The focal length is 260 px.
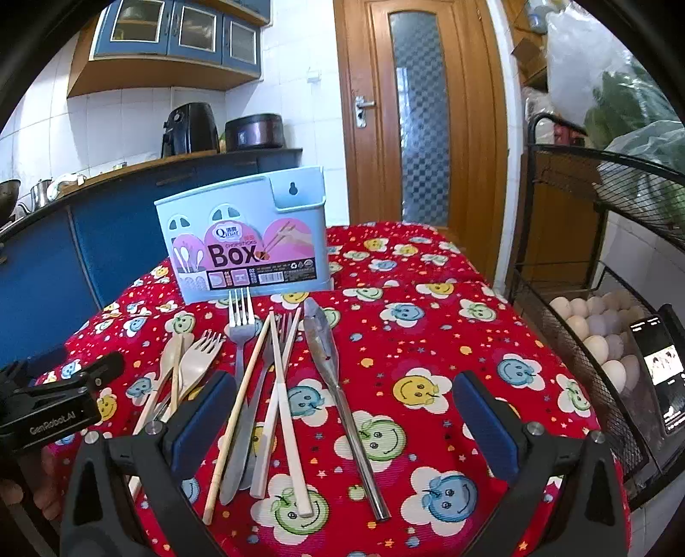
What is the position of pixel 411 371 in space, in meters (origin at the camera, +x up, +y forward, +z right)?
(-0.050, 0.170, 0.046)

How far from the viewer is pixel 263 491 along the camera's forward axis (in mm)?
103

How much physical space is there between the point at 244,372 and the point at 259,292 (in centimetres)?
10.9

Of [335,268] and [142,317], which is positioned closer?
[142,317]

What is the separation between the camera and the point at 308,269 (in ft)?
0.876

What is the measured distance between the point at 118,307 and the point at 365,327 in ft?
1.296

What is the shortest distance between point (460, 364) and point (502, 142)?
1.365 metres

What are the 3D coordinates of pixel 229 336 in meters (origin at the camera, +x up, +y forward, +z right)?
(-0.036, 0.226, -0.106)

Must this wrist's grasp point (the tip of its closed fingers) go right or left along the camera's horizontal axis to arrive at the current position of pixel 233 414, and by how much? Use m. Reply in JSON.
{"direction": "left", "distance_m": 0.072}

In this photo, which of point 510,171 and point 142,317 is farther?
point 510,171

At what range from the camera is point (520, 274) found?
0.381 m

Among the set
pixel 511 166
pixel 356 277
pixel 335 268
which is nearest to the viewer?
pixel 356 277

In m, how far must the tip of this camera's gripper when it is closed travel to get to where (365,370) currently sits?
0.052

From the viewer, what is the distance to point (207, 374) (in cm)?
18.2

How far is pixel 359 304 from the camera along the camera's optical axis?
0.801 ft

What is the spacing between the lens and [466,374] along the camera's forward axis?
97 mm

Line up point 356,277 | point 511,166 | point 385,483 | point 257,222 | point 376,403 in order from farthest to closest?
point 511,166
point 356,277
point 257,222
point 376,403
point 385,483

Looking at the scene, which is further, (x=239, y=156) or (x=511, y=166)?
(x=511, y=166)

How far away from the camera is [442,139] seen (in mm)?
1083

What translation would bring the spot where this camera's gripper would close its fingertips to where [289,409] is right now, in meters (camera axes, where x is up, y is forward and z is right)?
(-0.031, 0.018, -0.034)

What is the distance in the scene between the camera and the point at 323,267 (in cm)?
27.2

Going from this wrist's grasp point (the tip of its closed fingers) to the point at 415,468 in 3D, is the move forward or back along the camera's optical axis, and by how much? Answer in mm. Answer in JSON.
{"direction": "back", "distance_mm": 18}

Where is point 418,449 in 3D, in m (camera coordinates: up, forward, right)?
(-0.082, 0.121, 0.040)

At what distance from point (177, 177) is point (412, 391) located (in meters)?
0.859

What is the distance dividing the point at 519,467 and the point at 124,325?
0.360 m

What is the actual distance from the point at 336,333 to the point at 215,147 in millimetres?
1150

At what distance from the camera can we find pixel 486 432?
0.239 feet
